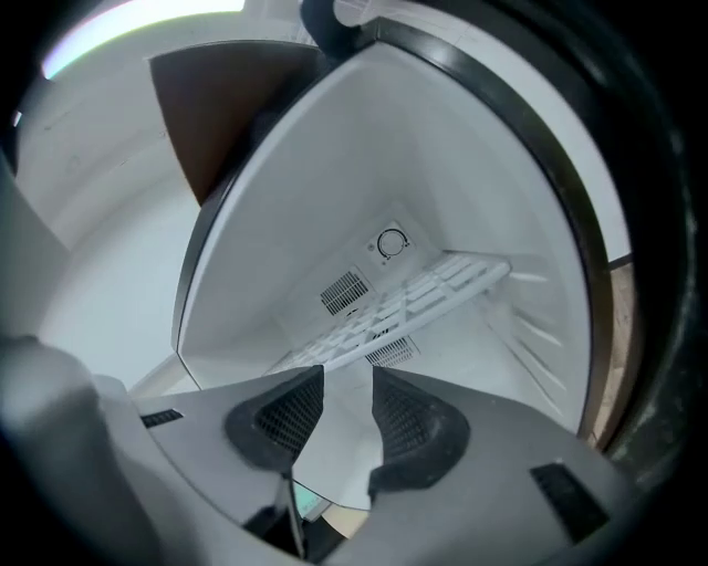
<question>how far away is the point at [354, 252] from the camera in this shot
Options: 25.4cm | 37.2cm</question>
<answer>25.4cm</answer>
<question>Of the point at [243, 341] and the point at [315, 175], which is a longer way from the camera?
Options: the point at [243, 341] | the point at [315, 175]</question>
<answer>the point at [243, 341]</answer>
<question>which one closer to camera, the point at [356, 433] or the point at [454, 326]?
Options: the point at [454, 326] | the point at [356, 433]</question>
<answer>the point at [454, 326]</answer>
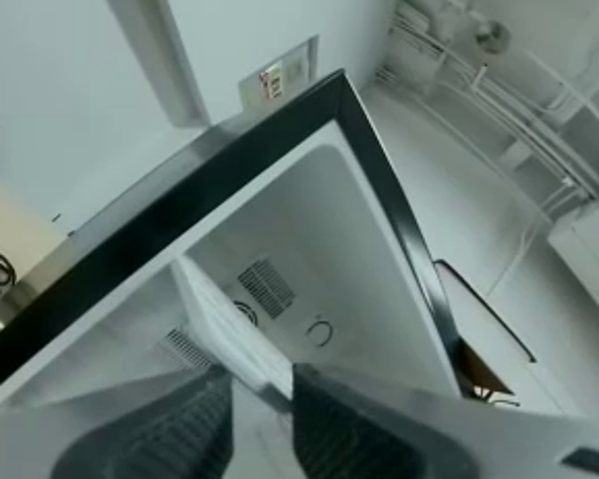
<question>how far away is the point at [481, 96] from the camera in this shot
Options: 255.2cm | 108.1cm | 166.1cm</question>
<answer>166.1cm</answer>
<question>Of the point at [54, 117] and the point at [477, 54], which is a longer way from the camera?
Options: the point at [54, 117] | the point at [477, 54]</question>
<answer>the point at [477, 54]</answer>
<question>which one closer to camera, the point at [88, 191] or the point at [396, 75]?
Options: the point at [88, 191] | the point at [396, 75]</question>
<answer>the point at [88, 191]</answer>
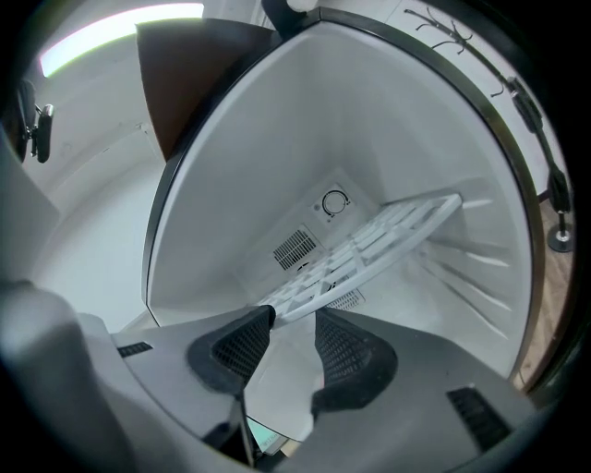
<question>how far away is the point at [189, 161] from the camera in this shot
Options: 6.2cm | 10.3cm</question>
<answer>6.2cm</answer>
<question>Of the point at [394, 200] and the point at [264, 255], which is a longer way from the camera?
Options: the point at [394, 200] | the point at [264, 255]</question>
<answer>the point at [264, 255]</answer>
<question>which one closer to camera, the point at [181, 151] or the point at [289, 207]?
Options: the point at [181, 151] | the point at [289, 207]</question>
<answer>the point at [181, 151]</answer>
